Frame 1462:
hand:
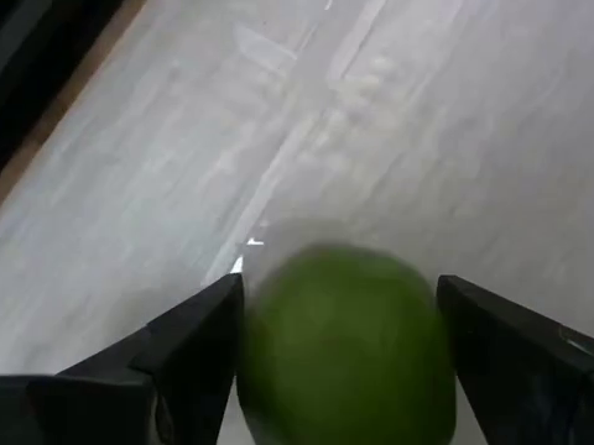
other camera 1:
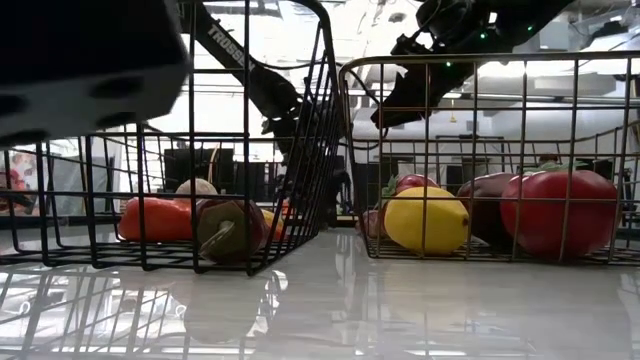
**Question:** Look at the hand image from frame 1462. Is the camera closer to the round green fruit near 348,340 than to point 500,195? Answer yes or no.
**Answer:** yes

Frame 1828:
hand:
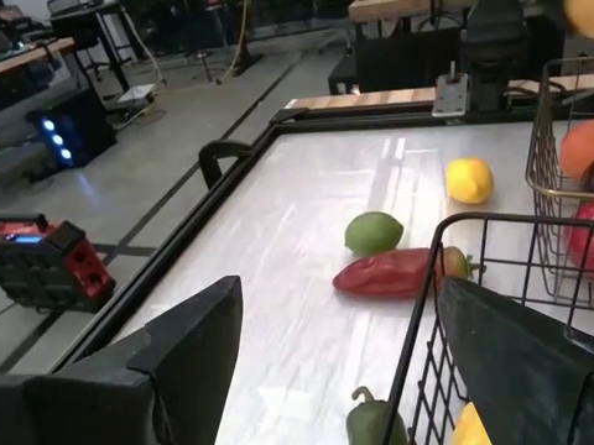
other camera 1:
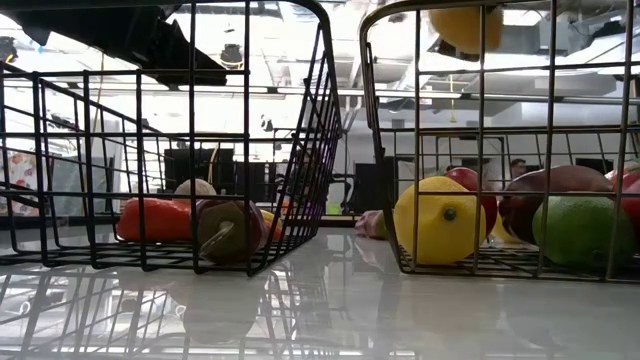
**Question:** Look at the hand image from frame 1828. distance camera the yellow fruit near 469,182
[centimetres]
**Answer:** 45.0 centimetres

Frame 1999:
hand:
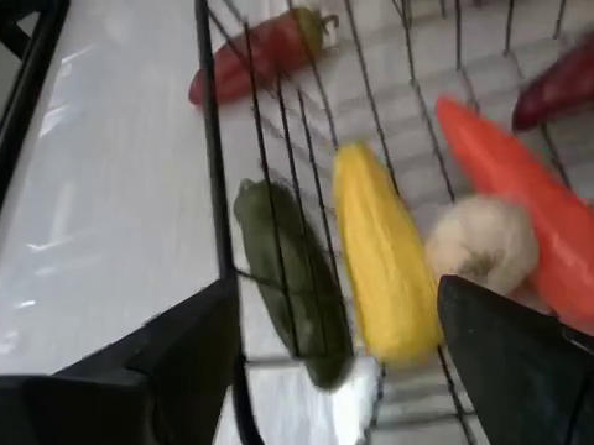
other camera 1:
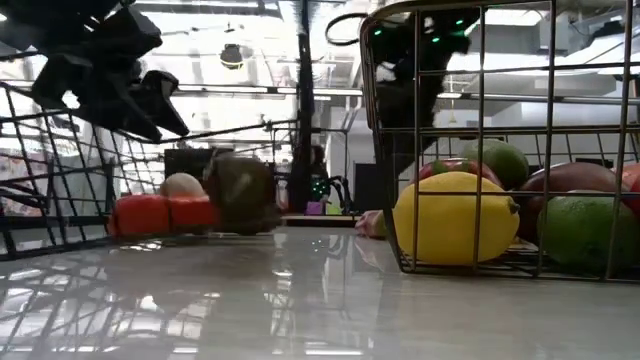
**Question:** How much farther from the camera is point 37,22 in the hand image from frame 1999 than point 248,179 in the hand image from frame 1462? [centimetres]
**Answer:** 40.5 centimetres

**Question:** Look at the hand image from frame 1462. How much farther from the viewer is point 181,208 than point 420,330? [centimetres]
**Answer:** 2.4 centimetres

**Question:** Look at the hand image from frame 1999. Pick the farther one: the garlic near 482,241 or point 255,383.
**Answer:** point 255,383

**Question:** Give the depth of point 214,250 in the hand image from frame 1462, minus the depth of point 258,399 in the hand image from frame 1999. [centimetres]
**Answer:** -11.4 centimetres

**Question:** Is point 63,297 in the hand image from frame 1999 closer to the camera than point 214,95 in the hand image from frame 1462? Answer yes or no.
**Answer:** no

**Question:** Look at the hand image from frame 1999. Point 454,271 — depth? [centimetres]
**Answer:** 17.3 centimetres

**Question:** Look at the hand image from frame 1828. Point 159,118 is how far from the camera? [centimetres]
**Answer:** 369.4 centimetres

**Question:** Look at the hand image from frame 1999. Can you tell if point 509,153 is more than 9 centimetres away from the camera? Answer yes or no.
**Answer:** yes

